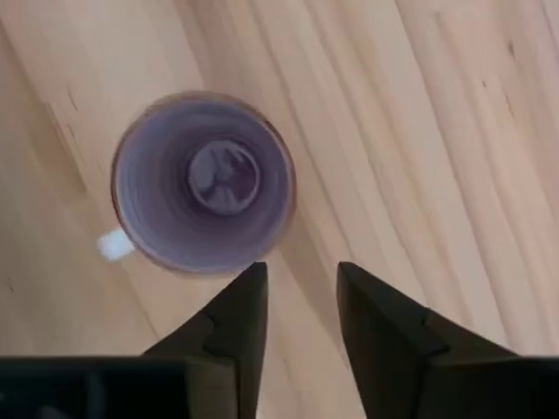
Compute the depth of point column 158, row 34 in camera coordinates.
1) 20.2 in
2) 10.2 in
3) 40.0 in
2
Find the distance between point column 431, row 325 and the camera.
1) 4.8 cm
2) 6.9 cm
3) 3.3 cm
2
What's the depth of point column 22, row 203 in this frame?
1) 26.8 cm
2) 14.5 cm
1
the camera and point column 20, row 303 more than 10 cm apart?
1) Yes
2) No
1
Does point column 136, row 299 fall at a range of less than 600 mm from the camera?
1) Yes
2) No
1
